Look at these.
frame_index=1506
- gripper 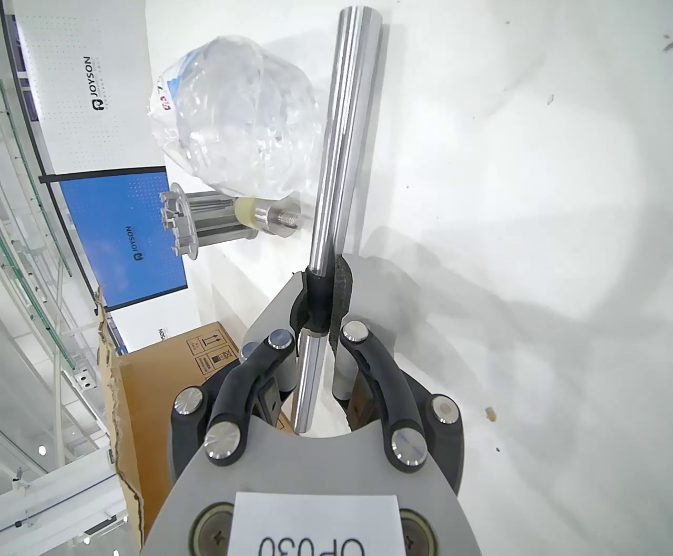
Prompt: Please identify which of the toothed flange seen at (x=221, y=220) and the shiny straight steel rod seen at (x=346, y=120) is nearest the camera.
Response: The shiny straight steel rod.

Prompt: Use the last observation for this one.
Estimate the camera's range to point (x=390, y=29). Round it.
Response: 8 cm.

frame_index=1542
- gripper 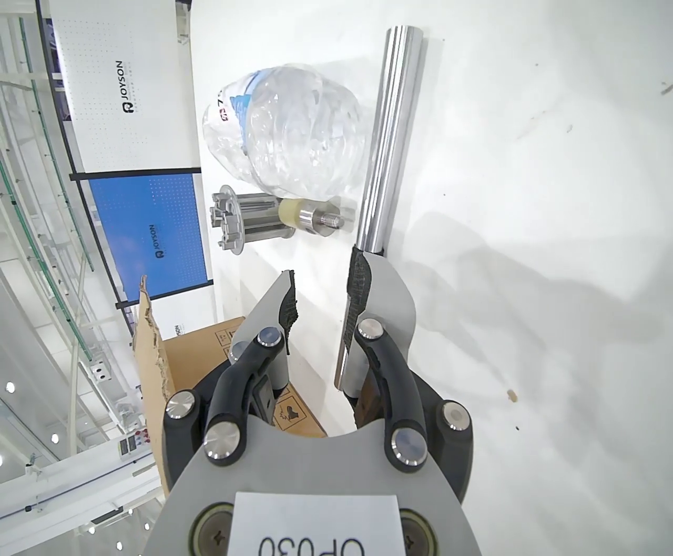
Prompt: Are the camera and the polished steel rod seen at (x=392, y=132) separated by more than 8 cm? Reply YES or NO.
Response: YES.

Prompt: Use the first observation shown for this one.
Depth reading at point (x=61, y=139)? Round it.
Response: 192 cm.

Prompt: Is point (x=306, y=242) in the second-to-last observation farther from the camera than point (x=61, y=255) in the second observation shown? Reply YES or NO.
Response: NO.

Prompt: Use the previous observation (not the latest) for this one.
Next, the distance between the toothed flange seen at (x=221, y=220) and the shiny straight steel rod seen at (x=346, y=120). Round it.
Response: 13 cm.

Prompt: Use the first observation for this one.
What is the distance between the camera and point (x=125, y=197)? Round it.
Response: 237 cm.

